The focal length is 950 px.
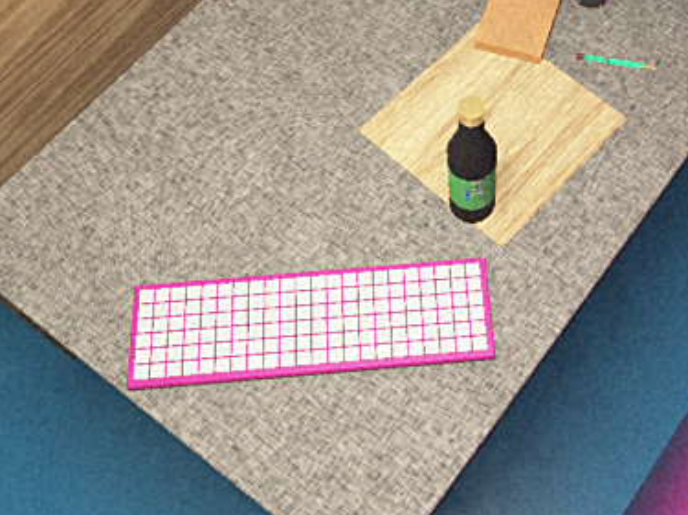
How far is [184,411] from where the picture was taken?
116.3 centimetres

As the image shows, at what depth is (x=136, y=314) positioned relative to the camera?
120.5 cm

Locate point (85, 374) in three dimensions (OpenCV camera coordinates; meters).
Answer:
(-0.494, 0.225, 1.951)

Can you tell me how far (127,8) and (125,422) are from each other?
811 millimetres

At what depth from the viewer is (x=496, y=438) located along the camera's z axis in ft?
5.879

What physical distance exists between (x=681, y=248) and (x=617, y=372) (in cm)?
30.5

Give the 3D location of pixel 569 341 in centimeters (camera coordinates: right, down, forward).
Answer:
(44.4, 16.8, 184.7)

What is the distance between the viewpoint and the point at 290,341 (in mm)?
1162

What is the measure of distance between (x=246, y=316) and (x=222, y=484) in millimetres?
741

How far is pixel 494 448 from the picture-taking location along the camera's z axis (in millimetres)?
1786

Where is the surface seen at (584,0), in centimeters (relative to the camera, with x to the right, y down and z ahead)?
(34.1, -36.7, 131.0)

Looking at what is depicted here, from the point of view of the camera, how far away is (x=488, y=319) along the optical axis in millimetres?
1143

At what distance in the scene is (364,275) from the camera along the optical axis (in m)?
1.184

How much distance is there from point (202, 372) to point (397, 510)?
0.279 metres

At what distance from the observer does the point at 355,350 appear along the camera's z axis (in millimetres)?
1147

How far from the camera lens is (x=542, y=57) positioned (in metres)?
1.291

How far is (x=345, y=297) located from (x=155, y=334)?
9.05 inches
